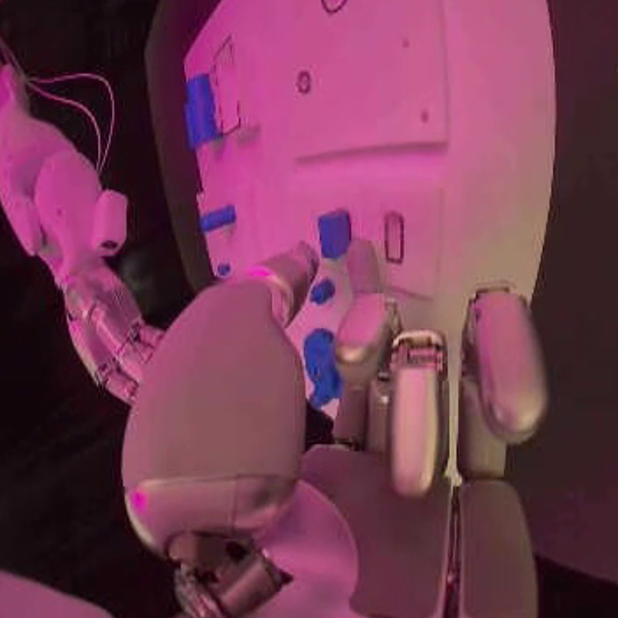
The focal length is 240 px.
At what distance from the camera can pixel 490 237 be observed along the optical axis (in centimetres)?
9.1

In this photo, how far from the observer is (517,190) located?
7.5 cm

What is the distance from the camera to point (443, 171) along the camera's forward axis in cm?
9.7

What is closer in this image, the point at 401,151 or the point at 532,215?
the point at 532,215

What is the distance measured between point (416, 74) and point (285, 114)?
4.02 inches

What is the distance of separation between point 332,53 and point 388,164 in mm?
64

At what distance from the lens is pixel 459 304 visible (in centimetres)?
11.5

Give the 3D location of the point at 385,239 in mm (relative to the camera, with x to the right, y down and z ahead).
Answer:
(44, -32, 131)

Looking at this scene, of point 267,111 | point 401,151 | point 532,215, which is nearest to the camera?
point 532,215

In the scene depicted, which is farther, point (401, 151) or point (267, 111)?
point (267, 111)

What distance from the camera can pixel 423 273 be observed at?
0.398 ft

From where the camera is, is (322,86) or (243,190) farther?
(243,190)

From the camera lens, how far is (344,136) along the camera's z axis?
0.409ft

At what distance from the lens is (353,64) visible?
0.338 feet

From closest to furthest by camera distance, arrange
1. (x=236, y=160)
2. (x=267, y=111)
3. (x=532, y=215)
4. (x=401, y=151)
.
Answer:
(x=532, y=215) < (x=401, y=151) < (x=267, y=111) < (x=236, y=160)

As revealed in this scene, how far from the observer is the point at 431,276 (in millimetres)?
119

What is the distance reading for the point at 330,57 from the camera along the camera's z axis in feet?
0.364

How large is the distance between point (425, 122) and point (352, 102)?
0.044 m

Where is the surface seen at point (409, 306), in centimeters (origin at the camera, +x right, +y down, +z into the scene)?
(6.1, -0.1, 13.9)

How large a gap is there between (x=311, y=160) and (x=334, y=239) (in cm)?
5.3

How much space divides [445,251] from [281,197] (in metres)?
0.133

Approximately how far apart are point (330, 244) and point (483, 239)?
84mm

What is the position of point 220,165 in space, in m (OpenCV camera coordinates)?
(-0.108, -0.138, 0.261)
